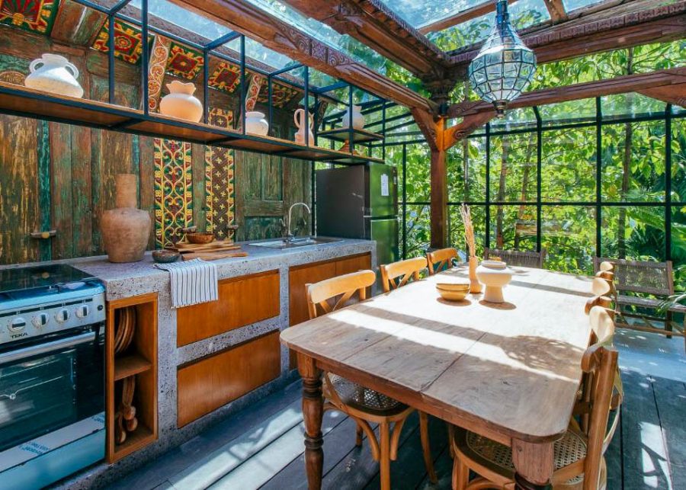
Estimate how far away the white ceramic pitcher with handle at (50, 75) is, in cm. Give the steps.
Edge pixels: (24, 79), (83, 91)
Actual span: about 29.1 cm
Span in pixels = sqrt((83 - 24)^2 + (91 - 79)^2) = 60 px
Focal length: about 370 px
Depth = focal length * actual span / span in pixels = 370 * 29.1 / 60 = 179.4 cm
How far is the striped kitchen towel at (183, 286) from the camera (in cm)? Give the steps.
Edge pixels: (153, 267), (217, 267)
Actual span: about 34.9 cm
Span in pixels = 217 - 153 = 64 px
Depth = focal length * actual span / span in pixels = 370 * 34.9 / 64 = 201.8 cm
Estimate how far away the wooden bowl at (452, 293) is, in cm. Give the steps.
Edge pixels: (436, 289), (469, 290)
Actual span: about 17.5 cm
Span in pixels = sqrt((469 - 436)^2 + (290 - 289)^2) = 33 px
Depth = focal length * actual span / span in pixels = 370 * 17.5 / 33 = 196.2 cm
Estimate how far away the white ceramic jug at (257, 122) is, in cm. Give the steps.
Edge pixels: (256, 111), (256, 135)
Actual span: about 18.4 cm
Span in pixels = 135 - 111 = 24 px
Depth = focal length * actual span / span in pixels = 370 * 18.4 / 24 = 283.7 cm
